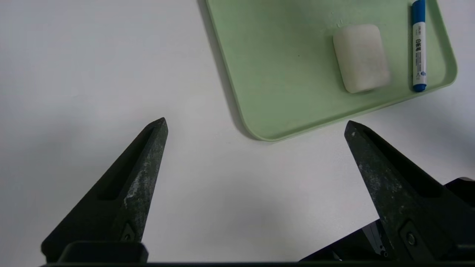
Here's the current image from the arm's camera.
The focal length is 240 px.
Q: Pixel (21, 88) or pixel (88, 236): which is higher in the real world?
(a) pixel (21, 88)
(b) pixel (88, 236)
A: (b)
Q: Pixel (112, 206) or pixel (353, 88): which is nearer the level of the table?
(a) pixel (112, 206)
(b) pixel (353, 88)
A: (b)
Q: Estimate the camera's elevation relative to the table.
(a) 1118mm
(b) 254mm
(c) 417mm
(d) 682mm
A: (b)
